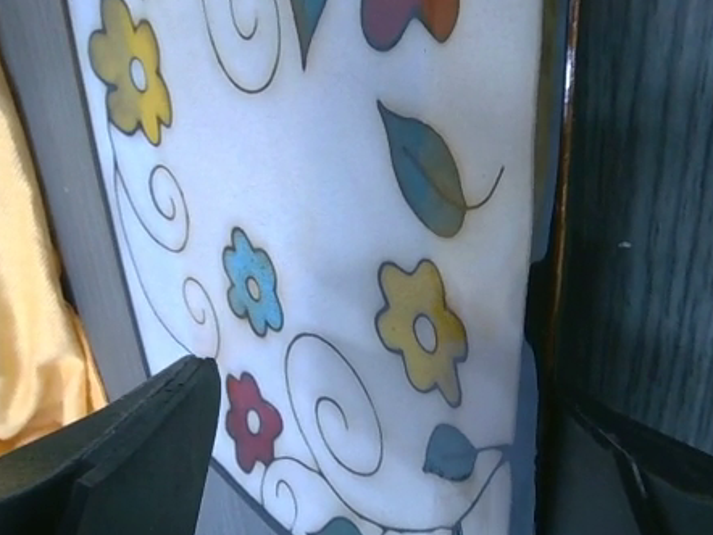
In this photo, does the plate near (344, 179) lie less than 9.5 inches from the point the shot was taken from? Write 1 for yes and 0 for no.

1

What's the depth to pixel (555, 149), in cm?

11 centimeters

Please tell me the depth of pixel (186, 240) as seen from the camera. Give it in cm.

23 centimeters

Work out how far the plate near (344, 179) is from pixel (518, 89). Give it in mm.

53 millimeters

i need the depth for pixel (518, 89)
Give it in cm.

11 centimeters

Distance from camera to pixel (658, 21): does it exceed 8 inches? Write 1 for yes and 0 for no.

0

